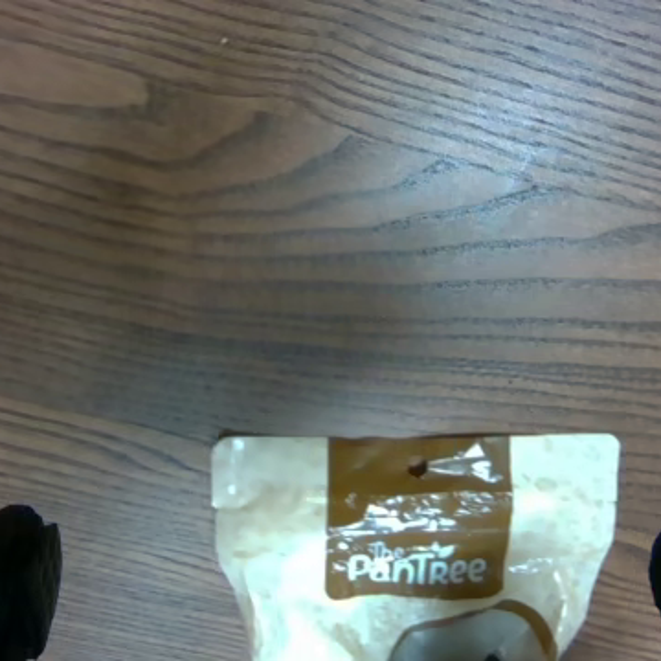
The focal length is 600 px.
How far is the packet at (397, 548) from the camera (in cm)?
23.5
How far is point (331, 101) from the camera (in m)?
0.19
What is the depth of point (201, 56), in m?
0.19
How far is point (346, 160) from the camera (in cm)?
19.7
